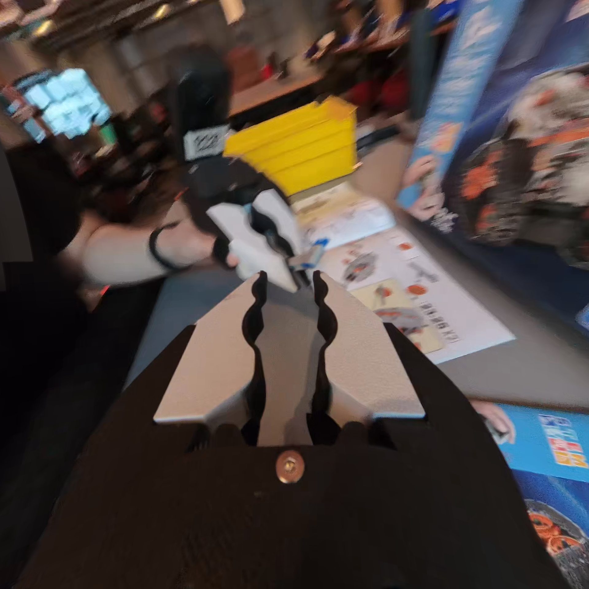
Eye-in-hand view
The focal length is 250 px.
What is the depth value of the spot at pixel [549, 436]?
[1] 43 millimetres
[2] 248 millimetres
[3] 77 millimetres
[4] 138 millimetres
[4] 138 millimetres

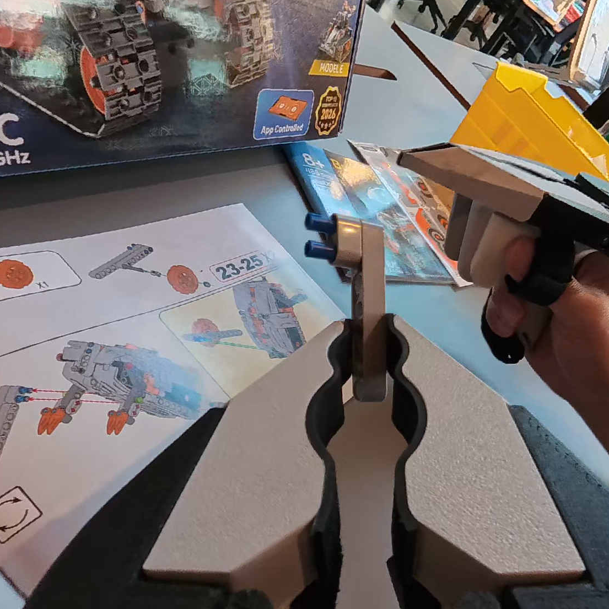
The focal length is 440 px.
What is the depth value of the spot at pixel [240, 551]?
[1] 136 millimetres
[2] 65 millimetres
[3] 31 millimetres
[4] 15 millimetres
[2] 65 millimetres

